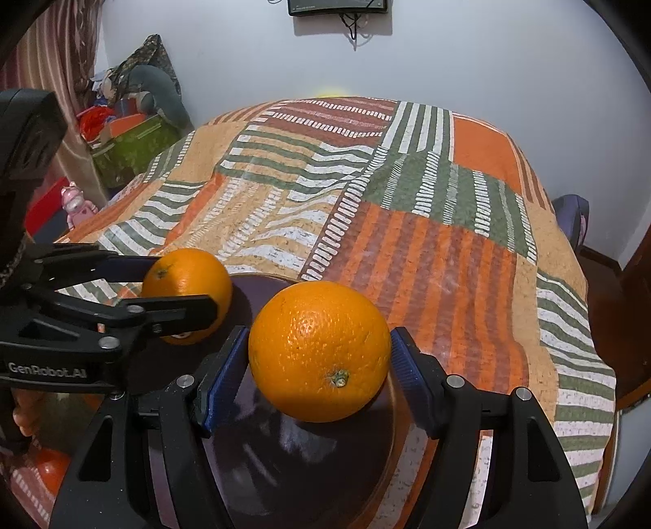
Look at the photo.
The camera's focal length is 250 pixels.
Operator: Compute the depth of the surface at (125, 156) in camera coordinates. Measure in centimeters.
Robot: 92.3 centimeters.
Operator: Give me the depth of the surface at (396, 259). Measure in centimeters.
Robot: 20.4 centimeters.
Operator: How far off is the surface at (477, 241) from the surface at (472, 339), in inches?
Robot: 4.0 inches.
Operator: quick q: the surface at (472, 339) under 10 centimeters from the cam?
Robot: No.
